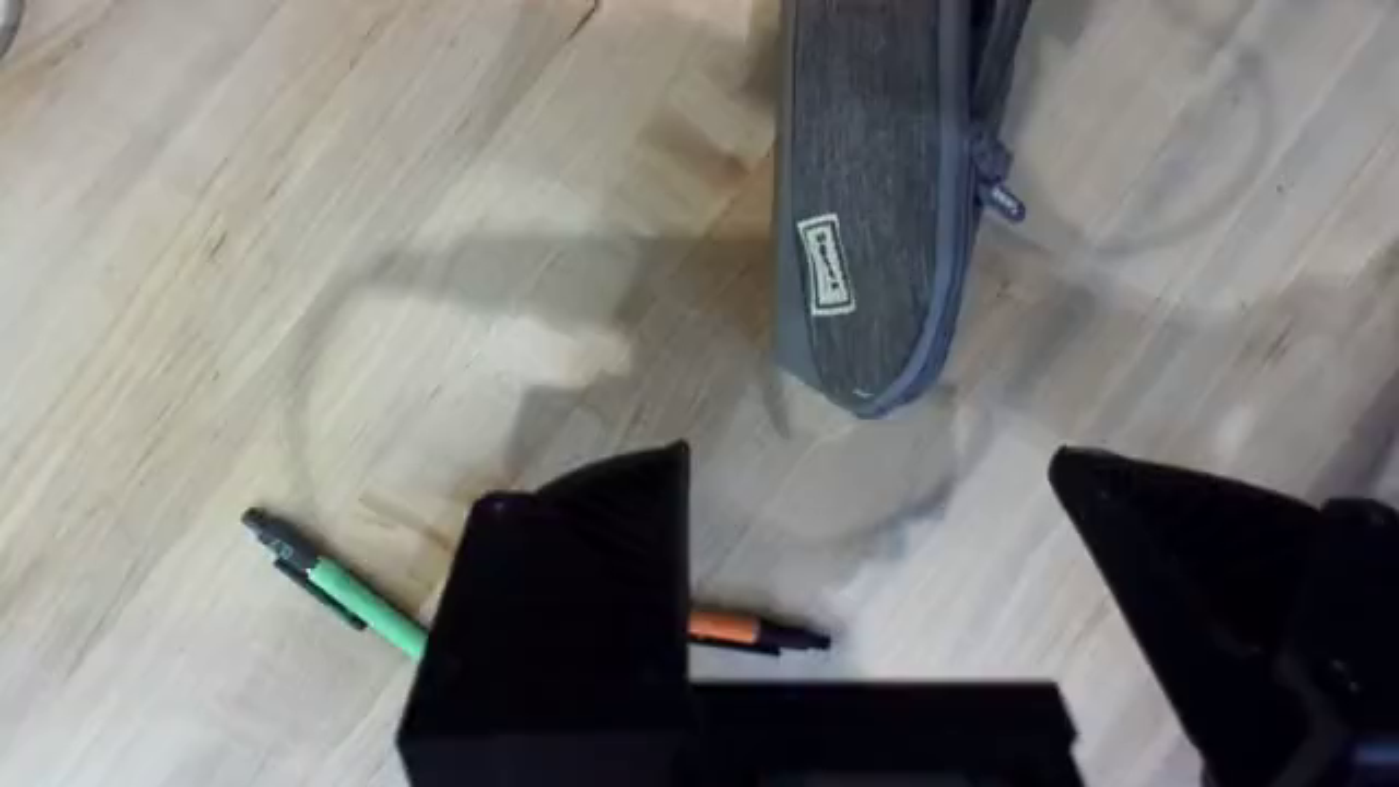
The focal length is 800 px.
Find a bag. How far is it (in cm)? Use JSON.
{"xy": [897, 64], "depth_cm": 25.8}
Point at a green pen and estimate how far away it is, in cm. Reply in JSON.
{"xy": [322, 578], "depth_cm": 31.1}
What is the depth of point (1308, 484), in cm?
38.2
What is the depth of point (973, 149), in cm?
25.7
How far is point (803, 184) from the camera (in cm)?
30.2
